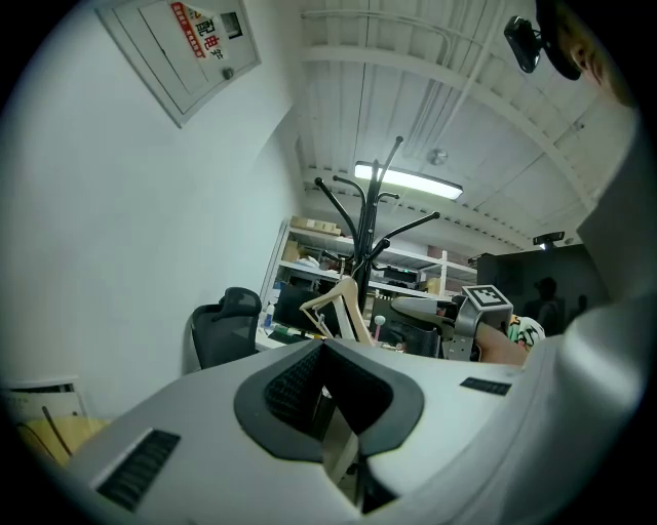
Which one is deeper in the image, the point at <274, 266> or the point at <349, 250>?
point at <349, 250>
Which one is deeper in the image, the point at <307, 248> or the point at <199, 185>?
point at <307, 248>
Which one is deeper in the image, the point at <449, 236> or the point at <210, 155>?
point at <449, 236>
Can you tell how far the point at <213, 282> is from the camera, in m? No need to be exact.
0.7
